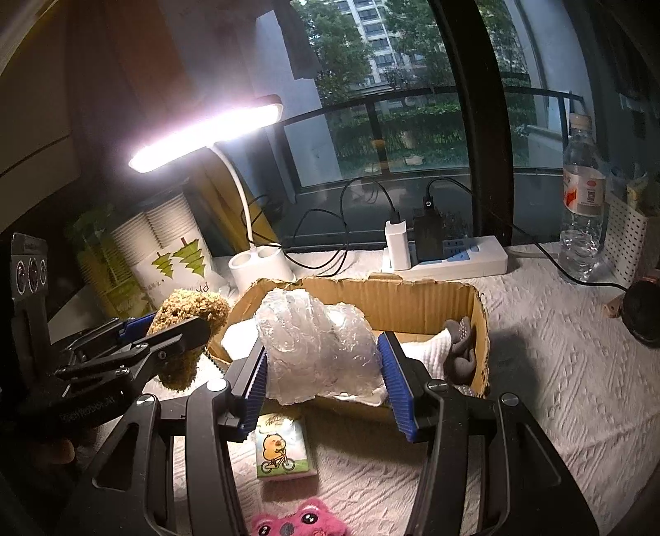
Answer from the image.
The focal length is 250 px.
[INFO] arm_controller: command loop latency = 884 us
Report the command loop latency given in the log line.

884 us

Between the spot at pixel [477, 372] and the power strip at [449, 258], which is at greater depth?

power strip at [449, 258]

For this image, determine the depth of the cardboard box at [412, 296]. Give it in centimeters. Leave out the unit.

24.6

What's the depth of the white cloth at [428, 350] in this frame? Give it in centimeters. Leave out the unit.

18.1

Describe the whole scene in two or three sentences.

Black robotic grippers reach over a table covered with a white textured cloth, where an open cardboard box holds crumpled clear plastic and some fabric items. A lit white lamp, stacked paper cups, a power strip with plugged-in chargers and a clear plastic bottle stand behind the box. A window at the back looks out on a railing, greenery and a tall building.

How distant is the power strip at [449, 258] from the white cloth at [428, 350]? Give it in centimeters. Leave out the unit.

19.3

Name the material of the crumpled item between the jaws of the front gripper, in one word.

Plastic

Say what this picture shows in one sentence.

It shows robotic grippers working over an open cardboard box on a cloth-covered table by a window, with a lit lamp and various household items around it.

